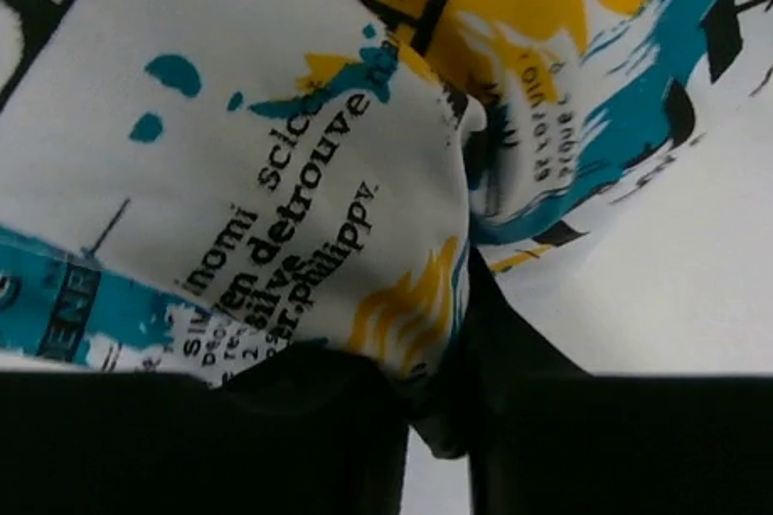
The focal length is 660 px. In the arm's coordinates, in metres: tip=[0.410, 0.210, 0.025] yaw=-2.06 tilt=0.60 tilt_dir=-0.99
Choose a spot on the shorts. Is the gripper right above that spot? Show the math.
Shorts: at (216, 165)
Spot straight below the gripper: (428, 242)
Gap right in the image ≈ -0.040 m
Gap up in the image ≈ 0.044 m
Image right, in the arm's axes = (cos(yaw), sin(yaw)) = (cos(-2.06), sin(-2.06)) = (-0.470, -0.883)
Image up, in the arm's axes = (-sin(yaw), cos(yaw)) = (0.883, -0.470)
Move = gap right × image right + gap up × image up = -0.040 × (-0.470, -0.883) + 0.044 × (0.883, -0.470) = (0.058, 0.015) m
Target = tip + move = (0.410, 0.210) + (0.058, 0.015) = (0.468, 0.225) m
Distance to move = √(0.058² + 0.015²) = 0.060 m
Lined up (within 0.02 m)? 0.060 ≥ 0.02, so no
